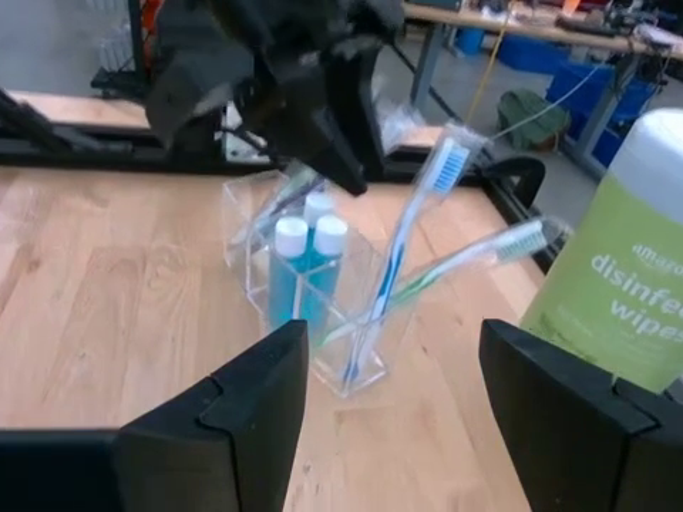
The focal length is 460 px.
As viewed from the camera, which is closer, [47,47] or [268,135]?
[268,135]

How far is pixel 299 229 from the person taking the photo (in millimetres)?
316

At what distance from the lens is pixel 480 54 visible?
171.06 inches

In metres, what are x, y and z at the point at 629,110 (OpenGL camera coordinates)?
(1.931, 0.978, -3.023)

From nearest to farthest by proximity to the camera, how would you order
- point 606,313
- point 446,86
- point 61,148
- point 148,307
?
point 606,313, point 148,307, point 61,148, point 446,86

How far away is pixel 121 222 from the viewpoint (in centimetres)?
44.2

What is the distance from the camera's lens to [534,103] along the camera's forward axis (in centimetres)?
290.6

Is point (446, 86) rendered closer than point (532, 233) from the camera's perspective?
No

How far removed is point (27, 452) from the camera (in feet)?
0.114

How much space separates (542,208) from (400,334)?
2298mm

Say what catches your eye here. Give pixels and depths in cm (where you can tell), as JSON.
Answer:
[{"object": "blue-bristled brush", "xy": [441, 169], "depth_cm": 24.2}, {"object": "clear cup", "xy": [318, 307]}]

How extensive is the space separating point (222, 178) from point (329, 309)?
0.279m

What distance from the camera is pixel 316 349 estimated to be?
34.7 cm

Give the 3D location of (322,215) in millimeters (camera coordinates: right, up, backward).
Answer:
(-14, 29, -334)

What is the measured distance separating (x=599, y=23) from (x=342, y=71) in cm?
260.3

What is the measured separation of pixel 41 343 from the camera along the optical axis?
32.6 cm

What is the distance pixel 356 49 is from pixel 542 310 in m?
0.215

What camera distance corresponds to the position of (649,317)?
0.256 meters
